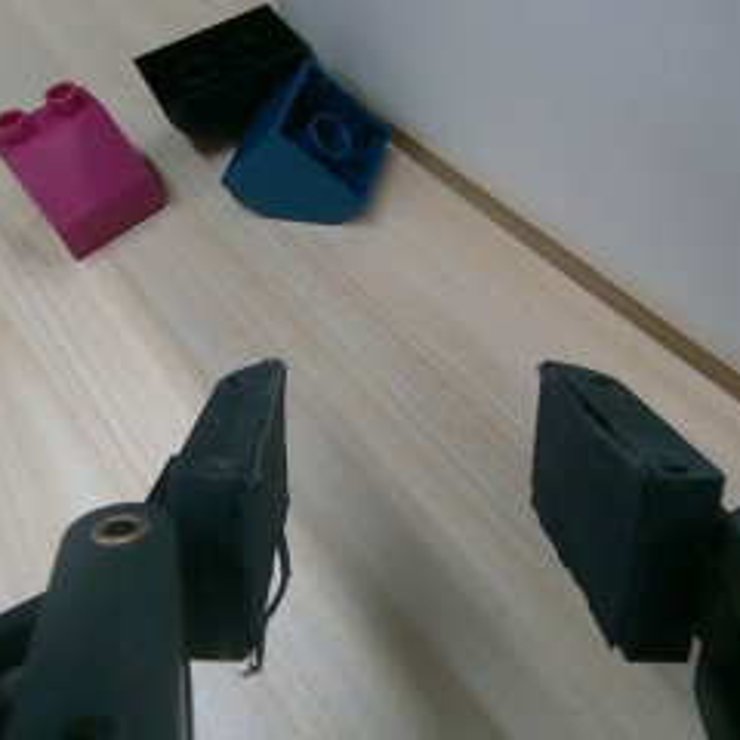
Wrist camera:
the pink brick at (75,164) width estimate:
3.2 cm
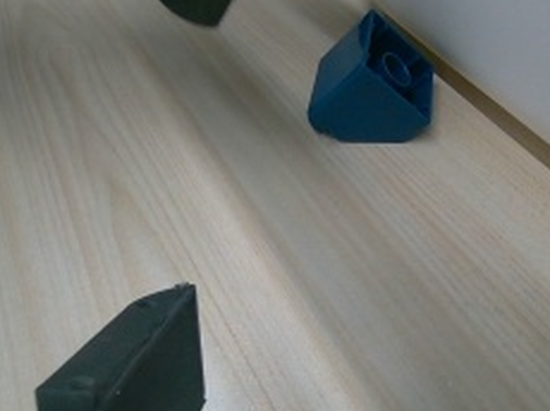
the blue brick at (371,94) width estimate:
4.4 cm
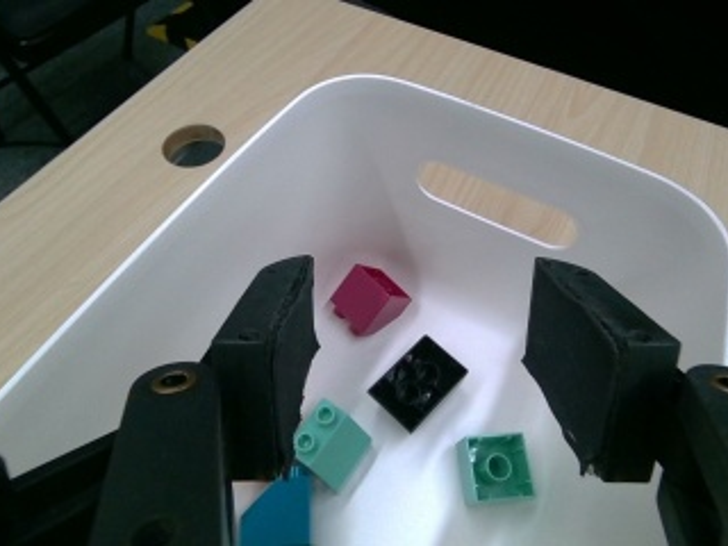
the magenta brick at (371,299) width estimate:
3.7 cm
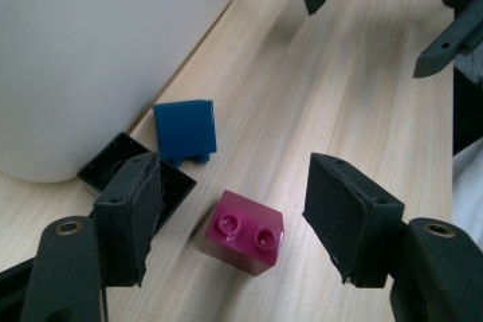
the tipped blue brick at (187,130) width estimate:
3.1 cm
